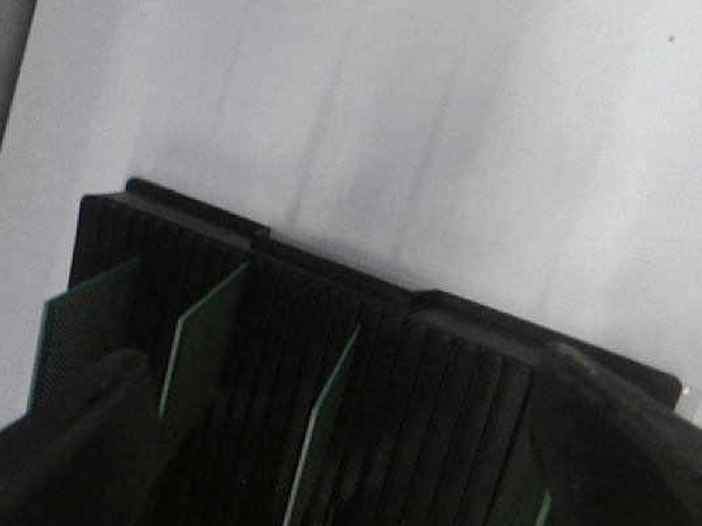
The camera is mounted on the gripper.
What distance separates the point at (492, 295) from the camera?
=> Maybe 25.4 centimetres.
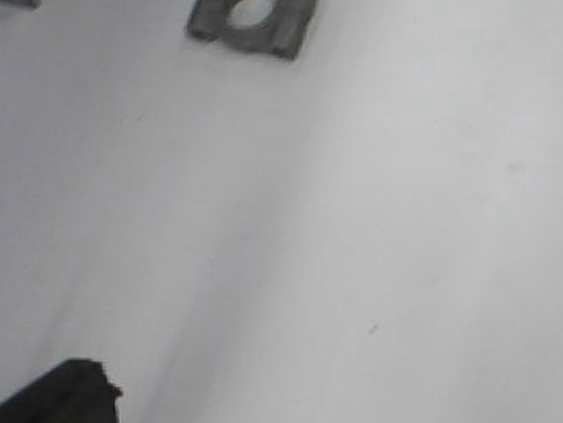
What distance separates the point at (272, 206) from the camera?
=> Maybe 32.7 centimetres.
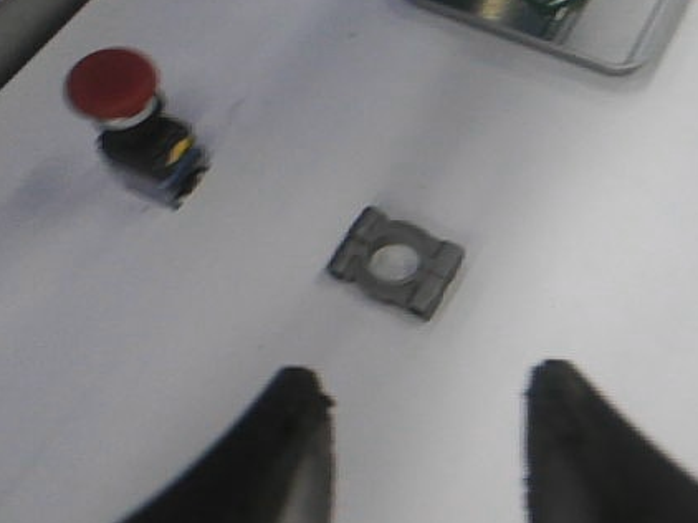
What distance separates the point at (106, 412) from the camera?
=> Maybe 35.9 centimetres.
